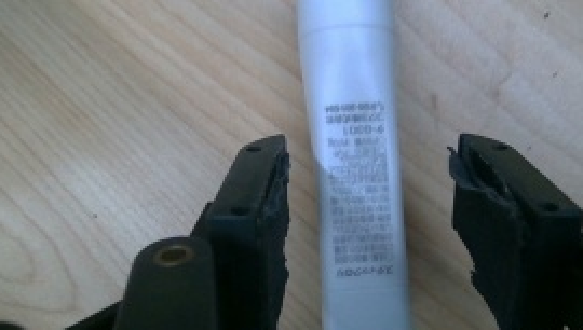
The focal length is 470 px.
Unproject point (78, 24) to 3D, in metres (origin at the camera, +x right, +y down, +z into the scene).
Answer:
(-0.059, -0.039, 0.134)

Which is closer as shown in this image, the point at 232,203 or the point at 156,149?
the point at 232,203

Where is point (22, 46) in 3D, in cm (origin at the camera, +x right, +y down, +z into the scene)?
(-7.4, -3.3, 13.5)

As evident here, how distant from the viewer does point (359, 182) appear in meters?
0.103

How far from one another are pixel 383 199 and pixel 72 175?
0.274 feet

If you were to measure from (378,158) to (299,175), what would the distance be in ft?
0.095

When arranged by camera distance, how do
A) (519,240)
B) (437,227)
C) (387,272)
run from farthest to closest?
1. (437,227)
2. (387,272)
3. (519,240)

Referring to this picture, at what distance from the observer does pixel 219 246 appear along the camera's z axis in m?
0.074

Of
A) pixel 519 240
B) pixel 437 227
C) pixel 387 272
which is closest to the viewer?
pixel 519 240

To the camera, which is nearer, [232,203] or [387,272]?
[232,203]

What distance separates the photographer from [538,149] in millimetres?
121

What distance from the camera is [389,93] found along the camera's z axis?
10.4 centimetres

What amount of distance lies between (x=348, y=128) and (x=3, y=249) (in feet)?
0.319

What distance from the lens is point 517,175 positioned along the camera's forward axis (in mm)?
77

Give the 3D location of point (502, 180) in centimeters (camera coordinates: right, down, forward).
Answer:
(3.6, 0.3, 7.7)

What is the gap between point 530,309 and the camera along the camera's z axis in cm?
7.1

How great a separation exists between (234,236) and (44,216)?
0.081 metres

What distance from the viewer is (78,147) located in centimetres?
13.2

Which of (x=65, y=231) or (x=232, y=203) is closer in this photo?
(x=232, y=203)

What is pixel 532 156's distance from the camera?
4.78 inches

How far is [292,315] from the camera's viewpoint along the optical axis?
0.407 ft

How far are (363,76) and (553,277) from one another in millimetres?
56

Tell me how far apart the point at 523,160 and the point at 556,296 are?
24mm
